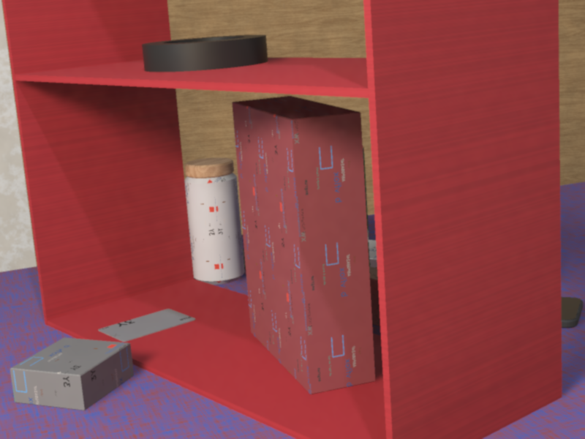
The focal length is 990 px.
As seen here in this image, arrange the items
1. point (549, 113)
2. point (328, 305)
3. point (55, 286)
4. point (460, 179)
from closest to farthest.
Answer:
point (460, 179), point (549, 113), point (328, 305), point (55, 286)

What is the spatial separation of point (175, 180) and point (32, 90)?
0.202m

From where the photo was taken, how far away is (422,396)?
2.212ft

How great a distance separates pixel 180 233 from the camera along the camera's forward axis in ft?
3.772

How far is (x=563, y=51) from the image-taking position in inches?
159.79

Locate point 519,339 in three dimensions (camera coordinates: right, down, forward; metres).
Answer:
(0.170, 0.090, 0.738)

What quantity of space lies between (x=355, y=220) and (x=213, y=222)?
37.3 centimetres

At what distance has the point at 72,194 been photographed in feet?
3.458

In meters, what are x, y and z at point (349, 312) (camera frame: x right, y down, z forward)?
(0.047, 0.076, 0.807)

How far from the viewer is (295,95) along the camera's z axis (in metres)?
4.062

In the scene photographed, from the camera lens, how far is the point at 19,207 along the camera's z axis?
2306 mm

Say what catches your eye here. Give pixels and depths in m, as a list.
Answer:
- jar (214, 220): 1.138 m
- box (306, 238): 0.782 m

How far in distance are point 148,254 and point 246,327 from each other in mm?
194

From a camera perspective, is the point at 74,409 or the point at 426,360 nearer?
the point at 426,360

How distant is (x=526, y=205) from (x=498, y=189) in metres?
0.036

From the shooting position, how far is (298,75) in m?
0.743

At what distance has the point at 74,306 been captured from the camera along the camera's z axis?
1.072 meters

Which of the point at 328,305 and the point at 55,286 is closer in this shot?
the point at 328,305
